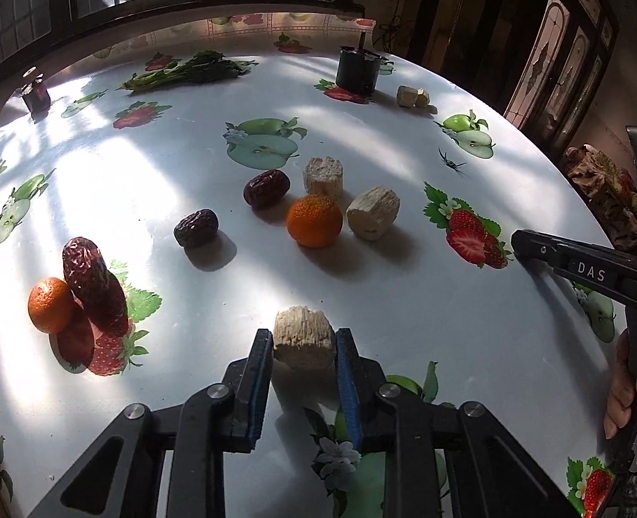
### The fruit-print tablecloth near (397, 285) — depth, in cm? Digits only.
16.2

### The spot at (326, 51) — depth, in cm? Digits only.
47.4

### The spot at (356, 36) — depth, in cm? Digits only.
48.4

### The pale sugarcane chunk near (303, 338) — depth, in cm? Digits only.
10.5

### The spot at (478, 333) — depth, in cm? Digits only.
14.9

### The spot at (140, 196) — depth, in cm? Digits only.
17.3

